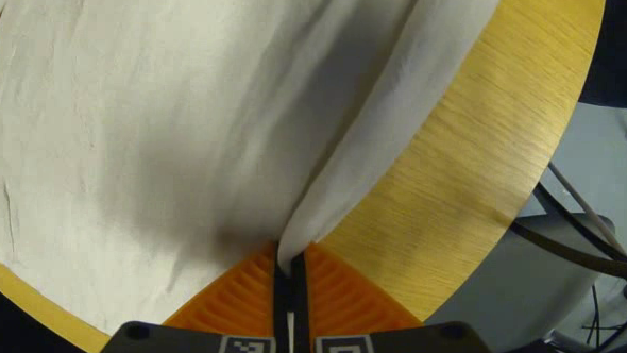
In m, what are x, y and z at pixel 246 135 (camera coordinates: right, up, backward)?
(-0.025, 0.017, -0.124)

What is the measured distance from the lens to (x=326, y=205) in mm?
133

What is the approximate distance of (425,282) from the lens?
14.8cm

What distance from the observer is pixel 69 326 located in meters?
0.17

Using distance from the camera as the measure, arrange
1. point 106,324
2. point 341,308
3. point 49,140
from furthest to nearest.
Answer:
point 106,324 > point 49,140 > point 341,308

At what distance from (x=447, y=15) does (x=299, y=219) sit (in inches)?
4.17

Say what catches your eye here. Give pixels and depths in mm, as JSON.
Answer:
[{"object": "round wooden table", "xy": [505, 78], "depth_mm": 114}]

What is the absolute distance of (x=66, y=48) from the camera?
0.369 ft

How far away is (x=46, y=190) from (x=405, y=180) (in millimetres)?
173

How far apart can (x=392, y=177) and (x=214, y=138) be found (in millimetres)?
70

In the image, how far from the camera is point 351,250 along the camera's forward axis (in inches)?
5.57

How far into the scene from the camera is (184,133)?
4.91 inches

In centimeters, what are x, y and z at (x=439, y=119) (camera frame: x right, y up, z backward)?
(4.8, 2.3, -12.1)

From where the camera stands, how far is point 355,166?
0.419 feet

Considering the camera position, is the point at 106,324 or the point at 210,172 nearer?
the point at 210,172

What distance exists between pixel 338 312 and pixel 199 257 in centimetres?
7.6

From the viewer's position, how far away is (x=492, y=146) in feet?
0.41

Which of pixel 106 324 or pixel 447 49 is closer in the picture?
pixel 447 49
